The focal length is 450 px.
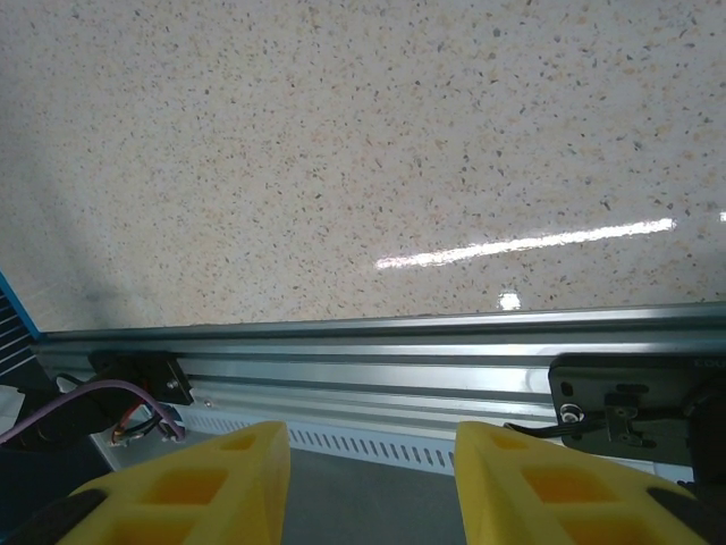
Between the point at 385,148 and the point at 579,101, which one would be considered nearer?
the point at 579,101

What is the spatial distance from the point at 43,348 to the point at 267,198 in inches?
24.29

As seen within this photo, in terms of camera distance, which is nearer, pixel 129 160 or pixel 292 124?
pixel 292 124

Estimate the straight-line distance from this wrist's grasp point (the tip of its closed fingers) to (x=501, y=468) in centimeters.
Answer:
3.2

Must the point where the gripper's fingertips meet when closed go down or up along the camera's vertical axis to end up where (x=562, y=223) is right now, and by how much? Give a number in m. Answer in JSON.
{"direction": "up", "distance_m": 0.064}

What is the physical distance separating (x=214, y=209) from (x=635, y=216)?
298 millimetres

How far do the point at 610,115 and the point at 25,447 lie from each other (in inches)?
22.61

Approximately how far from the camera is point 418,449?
376 mm

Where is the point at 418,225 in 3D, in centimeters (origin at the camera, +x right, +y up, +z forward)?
(3.4, 3.3, 28.0)

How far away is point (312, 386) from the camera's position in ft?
1.345

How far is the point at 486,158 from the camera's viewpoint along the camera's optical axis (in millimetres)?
241

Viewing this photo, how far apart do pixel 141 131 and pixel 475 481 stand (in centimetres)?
38.9

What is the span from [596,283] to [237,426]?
41.9 cm

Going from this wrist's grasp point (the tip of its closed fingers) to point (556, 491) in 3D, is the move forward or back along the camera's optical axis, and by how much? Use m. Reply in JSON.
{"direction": "back", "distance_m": 0.022}

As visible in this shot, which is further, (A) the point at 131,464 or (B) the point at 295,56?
(A) the point at 131,464

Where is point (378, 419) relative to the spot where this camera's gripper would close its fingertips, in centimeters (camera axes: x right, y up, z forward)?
(1.0, -8.9, 29.1)

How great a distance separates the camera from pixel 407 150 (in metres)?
0.261

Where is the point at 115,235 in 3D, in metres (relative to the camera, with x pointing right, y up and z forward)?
(-0.260, 0.043, 0.459)

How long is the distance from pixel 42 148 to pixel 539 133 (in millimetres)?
480

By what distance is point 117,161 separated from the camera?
40.1 cm

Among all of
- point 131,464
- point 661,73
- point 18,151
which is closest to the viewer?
point 661,73

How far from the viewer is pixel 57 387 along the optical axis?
29.97 inches

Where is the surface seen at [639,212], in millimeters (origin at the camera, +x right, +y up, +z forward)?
(135, 32, 217)

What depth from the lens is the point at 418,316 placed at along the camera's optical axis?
31.4 cm

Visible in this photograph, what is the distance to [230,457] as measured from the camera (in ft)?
0.241

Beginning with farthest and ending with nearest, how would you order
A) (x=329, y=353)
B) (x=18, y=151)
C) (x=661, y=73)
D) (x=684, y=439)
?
1. (x=18, y=151)
2. (x=329, y=353)
3. (x=684, y=439)
4. (x=661, y=73)

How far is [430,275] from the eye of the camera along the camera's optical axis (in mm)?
293
